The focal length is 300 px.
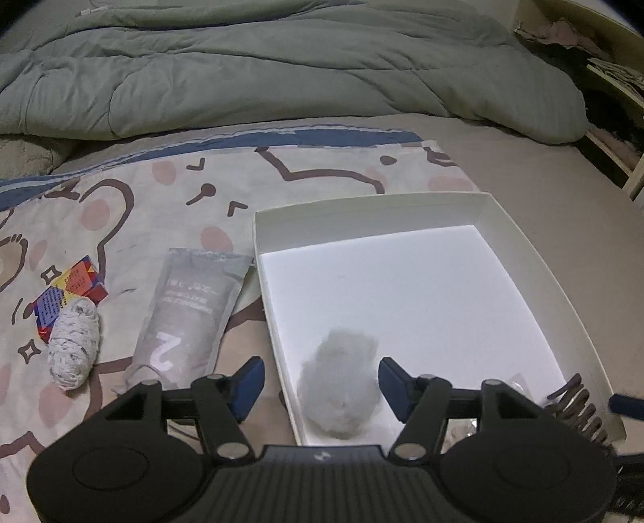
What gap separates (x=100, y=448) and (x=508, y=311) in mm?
336

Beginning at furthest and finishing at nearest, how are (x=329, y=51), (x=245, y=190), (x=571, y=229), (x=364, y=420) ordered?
(x=329, y=51) → (x=571, y=229) → (x=245, y=190) → (x=364, y=420)

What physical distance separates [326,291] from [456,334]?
0.126 m

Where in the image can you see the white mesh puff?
(340, 388)

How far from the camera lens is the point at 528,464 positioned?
46mm

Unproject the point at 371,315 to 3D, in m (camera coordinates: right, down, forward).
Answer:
(0.044, 0.020, 0.257)

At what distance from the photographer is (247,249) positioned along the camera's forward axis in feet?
0.961

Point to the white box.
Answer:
(580,334)

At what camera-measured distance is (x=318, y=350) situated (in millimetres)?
235

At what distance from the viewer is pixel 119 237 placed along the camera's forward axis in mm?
277

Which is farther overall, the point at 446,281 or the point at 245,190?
the point at 245,190

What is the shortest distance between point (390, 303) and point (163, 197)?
11.01 inches

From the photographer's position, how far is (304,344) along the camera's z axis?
9.37 inches

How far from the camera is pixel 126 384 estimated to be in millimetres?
187

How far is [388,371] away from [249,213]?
0.257 m

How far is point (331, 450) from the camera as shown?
2.44 inches

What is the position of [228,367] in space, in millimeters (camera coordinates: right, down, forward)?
(-72, 58, 219)

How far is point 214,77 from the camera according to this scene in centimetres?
41.8

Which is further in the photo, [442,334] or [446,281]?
[446,281]
